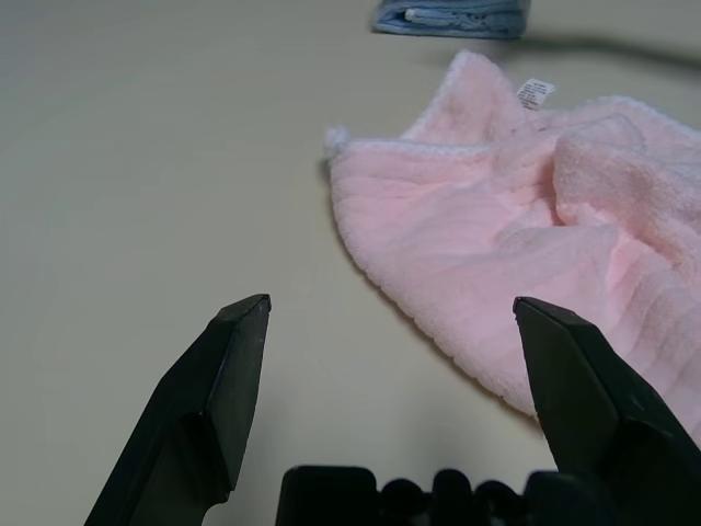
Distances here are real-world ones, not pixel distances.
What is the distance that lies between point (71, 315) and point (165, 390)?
0.201 m

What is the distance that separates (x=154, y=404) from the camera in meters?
0.075

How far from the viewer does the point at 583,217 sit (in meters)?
0.257

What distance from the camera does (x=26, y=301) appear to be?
24.7 cm

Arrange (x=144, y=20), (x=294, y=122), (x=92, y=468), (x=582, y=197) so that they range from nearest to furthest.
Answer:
1. (x=92, y=468)
2. (x=582, y=197)
3. (x=294, y=122)
4. (x=144, y=20)

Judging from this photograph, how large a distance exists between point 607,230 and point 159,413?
0.859ft

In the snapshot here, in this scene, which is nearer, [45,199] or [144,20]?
[45,199]

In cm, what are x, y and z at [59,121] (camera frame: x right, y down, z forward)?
(-27.1, -13.8, 39.8)

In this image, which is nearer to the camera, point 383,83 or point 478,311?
point 478,311

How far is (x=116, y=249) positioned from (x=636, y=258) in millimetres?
311

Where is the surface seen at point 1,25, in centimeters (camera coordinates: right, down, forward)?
(-49.0, -34.1, 60.1)

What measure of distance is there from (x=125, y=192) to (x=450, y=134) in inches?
9.69

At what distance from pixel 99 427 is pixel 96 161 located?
23.8 centimetres

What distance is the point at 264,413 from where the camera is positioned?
0.629 feet

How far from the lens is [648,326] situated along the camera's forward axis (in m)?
0.211

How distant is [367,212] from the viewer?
26.6 cm

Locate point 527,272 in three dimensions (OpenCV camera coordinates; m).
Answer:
(0.098, 0.002, 0.238)

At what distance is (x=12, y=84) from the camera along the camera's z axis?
46.1cm

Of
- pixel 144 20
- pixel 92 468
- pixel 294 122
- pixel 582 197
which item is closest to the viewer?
pixel 92 468

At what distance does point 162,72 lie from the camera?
0.463m

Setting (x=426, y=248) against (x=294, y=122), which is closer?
(x=426, y=248)

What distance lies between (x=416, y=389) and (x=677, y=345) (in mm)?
127

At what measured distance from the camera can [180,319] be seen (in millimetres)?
231
